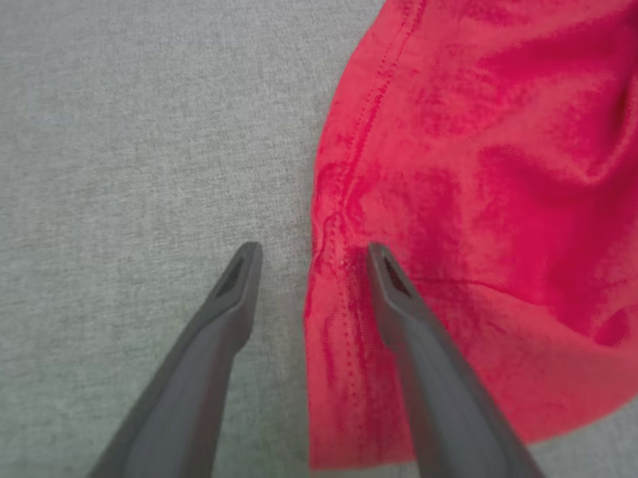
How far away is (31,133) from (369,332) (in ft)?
0.49

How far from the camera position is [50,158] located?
123 mm

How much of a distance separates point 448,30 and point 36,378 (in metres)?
0.19

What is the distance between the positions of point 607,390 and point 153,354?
0.443ft

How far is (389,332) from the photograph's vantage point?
0.08m

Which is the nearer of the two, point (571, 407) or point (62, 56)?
point (571, 407)

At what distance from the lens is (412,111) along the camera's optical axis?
121mm

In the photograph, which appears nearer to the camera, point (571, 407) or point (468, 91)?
point (571, 407)

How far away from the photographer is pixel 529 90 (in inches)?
4.54

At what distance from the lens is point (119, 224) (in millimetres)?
113

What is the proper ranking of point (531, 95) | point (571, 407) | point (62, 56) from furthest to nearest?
point (62, 56) → point (531, 95) → point (571, 407)

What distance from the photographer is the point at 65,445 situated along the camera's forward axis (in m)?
0.09

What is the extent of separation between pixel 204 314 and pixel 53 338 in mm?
63

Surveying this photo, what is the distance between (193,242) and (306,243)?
0.04 meters

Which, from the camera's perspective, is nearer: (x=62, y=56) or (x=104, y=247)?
(x=104, y=247)

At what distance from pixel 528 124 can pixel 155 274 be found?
0.14 meters

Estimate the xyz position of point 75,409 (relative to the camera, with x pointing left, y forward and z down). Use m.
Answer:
(0.073, 0.097, 0.051)

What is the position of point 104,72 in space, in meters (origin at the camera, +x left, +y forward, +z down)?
(0.092, 0.137, -0.072)

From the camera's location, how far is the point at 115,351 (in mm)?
101

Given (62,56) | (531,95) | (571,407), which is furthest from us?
(62,56)

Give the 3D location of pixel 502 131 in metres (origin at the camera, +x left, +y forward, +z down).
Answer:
(-0.061, 0.107, -0.036)

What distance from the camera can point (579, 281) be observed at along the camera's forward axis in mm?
98

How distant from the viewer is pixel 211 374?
0.07 m
